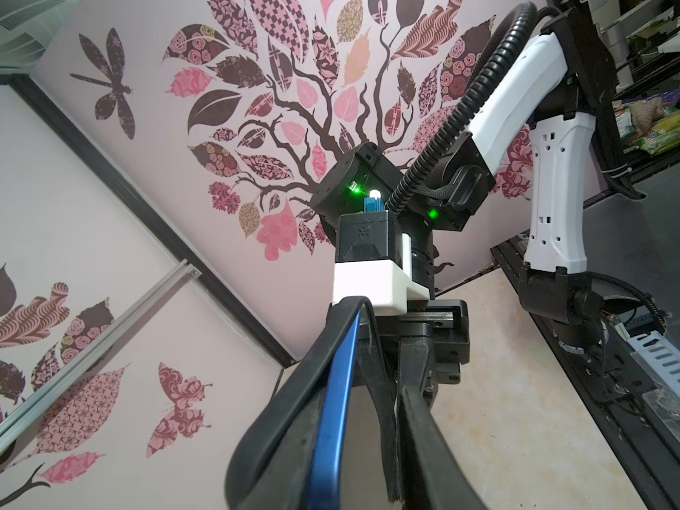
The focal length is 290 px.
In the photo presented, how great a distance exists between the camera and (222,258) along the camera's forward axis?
0.873 metres

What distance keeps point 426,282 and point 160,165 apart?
792 millimetres

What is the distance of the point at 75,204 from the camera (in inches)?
27.75

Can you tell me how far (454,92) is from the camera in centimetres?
57.1

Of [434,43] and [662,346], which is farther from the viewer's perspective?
[434,43]

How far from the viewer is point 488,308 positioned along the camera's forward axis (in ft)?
1.941

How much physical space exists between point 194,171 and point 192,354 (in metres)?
0.449

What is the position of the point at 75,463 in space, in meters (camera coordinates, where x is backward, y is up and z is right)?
(-0.545, -0.335, -0.453)

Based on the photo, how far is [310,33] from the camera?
570mm

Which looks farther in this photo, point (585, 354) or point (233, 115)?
point (233, 115)

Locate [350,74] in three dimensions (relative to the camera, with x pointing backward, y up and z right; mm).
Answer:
(-591, 359, 24)

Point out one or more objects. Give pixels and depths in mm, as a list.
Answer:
- blue phone (334, 418): 78 mm
- black phone case (285, 397): 82 mm

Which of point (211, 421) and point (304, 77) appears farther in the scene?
point (211, 421)

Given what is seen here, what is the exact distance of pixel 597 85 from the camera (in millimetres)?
301

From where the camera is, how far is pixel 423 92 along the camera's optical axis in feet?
1.910

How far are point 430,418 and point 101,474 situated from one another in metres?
0.741

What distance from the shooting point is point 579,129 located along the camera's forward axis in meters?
0.323

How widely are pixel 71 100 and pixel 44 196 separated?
24.1cm
